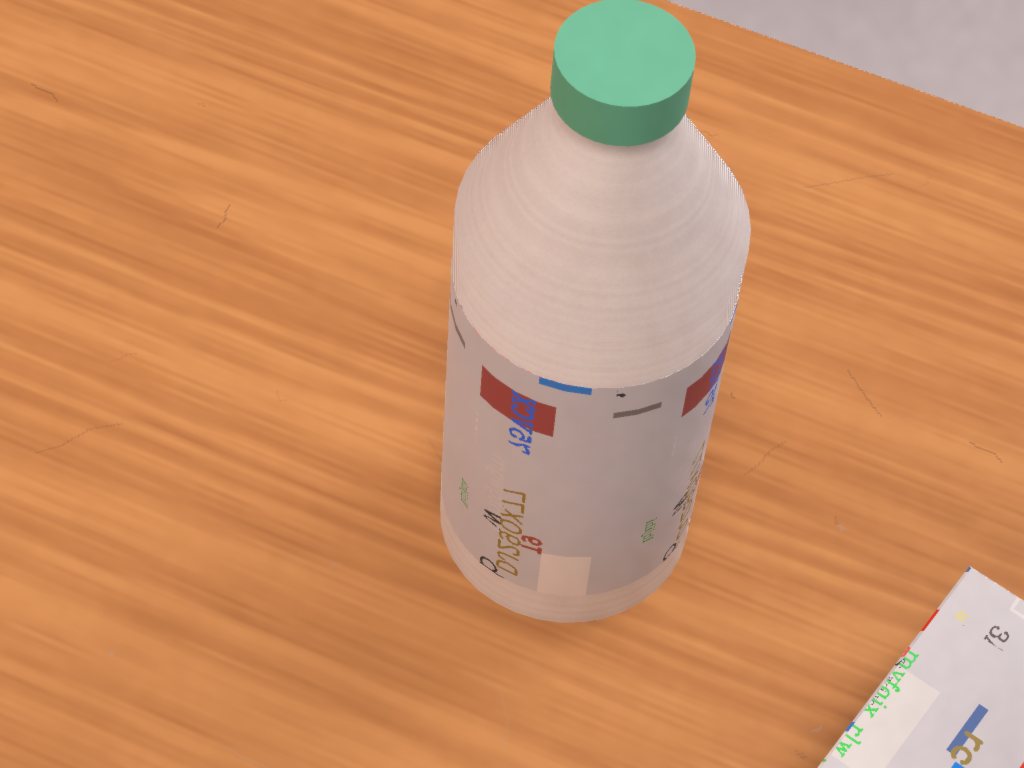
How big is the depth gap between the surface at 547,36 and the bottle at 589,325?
Measured from the camera, the surface at 547,36 sits behind the bottle at 589,325 by 22.7 centimeters.
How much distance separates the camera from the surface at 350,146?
From the lens, the surface at 350,146 is about 74.3 centimeters away.
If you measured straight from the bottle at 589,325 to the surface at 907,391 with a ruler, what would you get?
The distance of the bottle at 589,325 from the surface at 907,391 is about 18.6 centimeters.
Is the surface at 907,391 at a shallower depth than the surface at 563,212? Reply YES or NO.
NO
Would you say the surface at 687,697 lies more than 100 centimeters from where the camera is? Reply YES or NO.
NO
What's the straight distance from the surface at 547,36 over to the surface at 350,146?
The direct distance between the surface at 547,36 and the surface at 350,146 works out to 7.6 centimeters.
